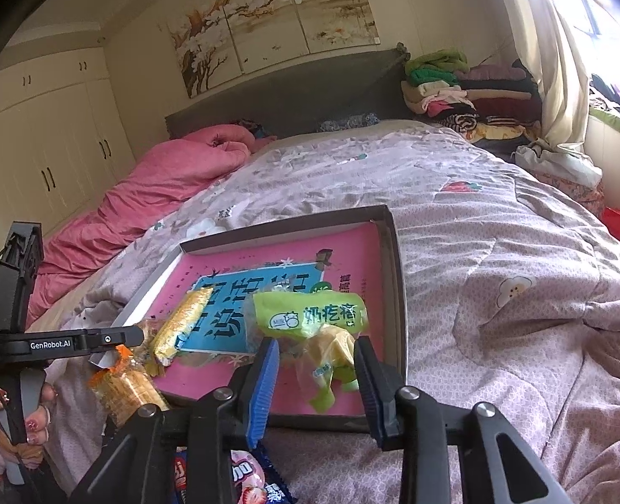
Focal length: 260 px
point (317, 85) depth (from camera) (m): 1.701
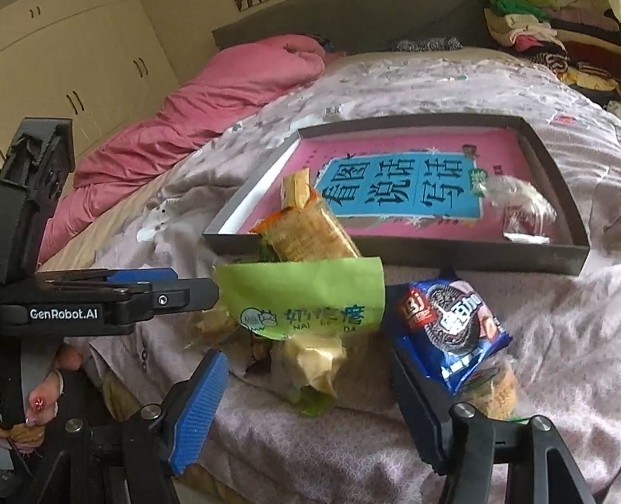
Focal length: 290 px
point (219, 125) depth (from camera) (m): 0.712
